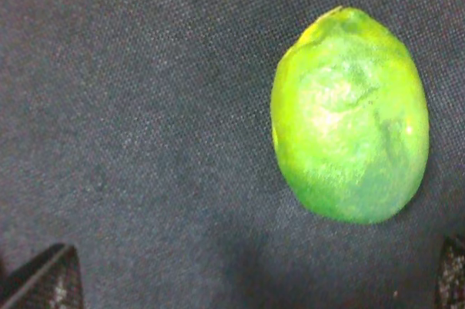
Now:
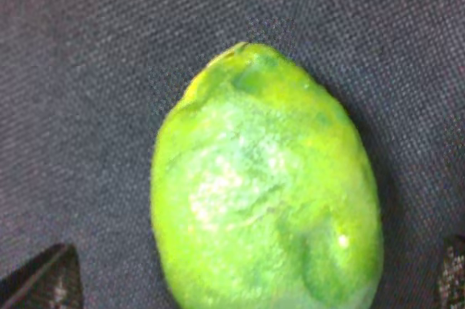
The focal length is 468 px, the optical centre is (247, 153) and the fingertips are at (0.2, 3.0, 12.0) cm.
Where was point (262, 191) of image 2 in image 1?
[364, 91]
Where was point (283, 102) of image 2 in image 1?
[375, 39]
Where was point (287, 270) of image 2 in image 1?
[378, 143]
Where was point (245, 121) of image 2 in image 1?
[352, 49]
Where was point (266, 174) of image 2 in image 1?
[366, 81]
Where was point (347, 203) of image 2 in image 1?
[414, 105]
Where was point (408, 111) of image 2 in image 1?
[434, 72]
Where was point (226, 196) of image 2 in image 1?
[341, 95]
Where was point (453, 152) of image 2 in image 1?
[464, 104]
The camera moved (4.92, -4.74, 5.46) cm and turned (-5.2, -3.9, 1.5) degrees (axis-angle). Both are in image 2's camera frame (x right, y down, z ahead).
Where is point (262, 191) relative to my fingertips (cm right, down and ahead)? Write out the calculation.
In image 1: (364, 91)
Lens distortion: small
With the camera's turn undone = (364, 91) rotated by (5.2, 3.9, -1.5) degrees = (398, 42)
Parallax in y = 42 − 191 = -149 px
Pixels from centre = 42 − 153 = -111 px
Depth = (focal length × move down − pixels from centre × move ahead) ÷ parallax = (468 × (-4.74) − (-111) × 5.46) ÷ (-149) = (-2218.32 − (-606.06)) ÷ (-149) = -1612.26 ÷ (-149) = 10.8 cm
Right of the camera = (x − centre x) × depth ÷ focal length = (262 − 247) × 10.8 ÷ 468 = 0.3 cm
Down from the camera = (y − centre y) × depth ÷ focal length = (191 − 153) × 10.8 ÷ 468 = 0.9 cm
From the fingertips = (right, down, depth) − fingertips = (0.3, 0.9, 10.8) − (0.2, 3.0, 12.0) = (0.1, -2.1, -1.2) cm
Between the fingers? no
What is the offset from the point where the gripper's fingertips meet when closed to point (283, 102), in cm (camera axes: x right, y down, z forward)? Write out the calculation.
In image 1: (375, 39)
Lens distortion: small
With the camera's turn undone = (375, 39) rotated by (5.2, 3.9, -1.5) degrees = (410, -14)
Parallax in x = 410 − 283 = 127 px
Pixels from centre = 410 − 247 = 163 px
Depth = (focal length × move right − pixels from centre × move ahead) ÷ parallax = (468 × 4.92 − 163 × 5.46) ÷ 127 = (2302.56 − 889.98) ÷ 127 = 1412.58 ÷ 127 = 11.1 cm
Right of the camera = (x − centre x) × depth ÷ focal length = (283 − 247) × 11.1 ÷ 468 = 0.9 cm
Down from the camera = (y − centre y) × depth ÷ focal length = (102 − 153) × 11.1 ÷ 468 = -1.2 cm
From the fingertips = (right, down, depth) − fingertips = (0.9, -1.2, 11.1) − (0.2, 3.0, 12.0) = (0.7, -4.2, -0.9) cm
Between the fingers? no
